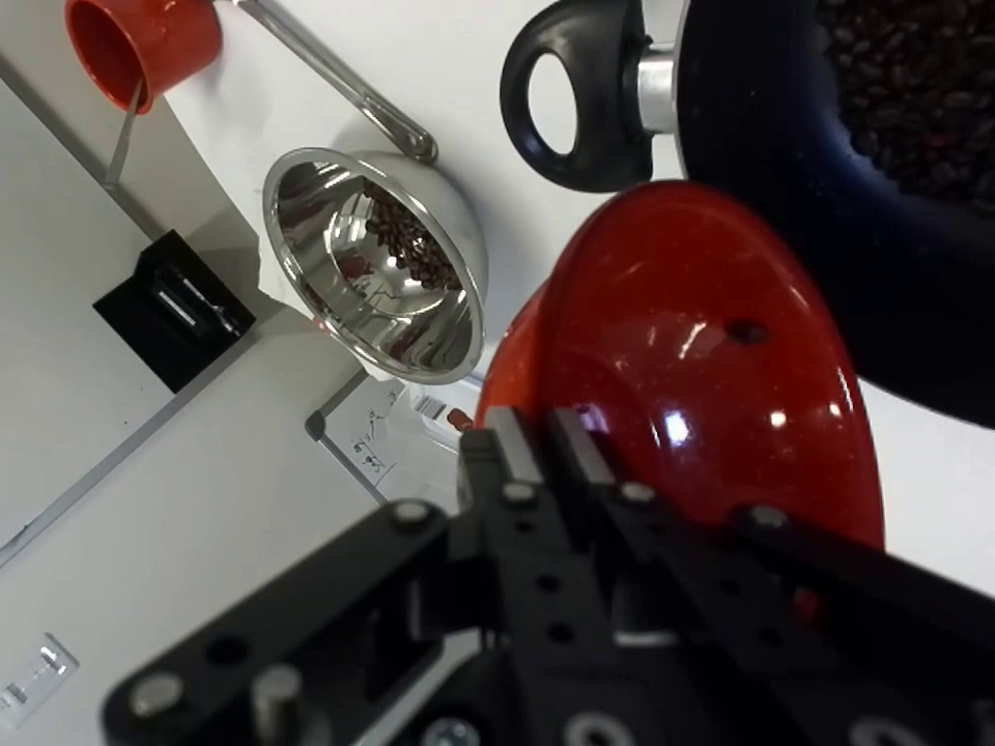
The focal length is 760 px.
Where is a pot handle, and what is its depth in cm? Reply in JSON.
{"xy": [585, 32], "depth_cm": 28.5}
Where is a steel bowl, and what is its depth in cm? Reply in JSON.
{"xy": [410, 327], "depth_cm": 58.7}
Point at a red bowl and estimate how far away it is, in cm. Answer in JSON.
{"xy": [673, 338], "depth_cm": 21.9}
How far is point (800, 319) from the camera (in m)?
0.22
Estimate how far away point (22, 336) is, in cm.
123.4
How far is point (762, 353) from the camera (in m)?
0.22
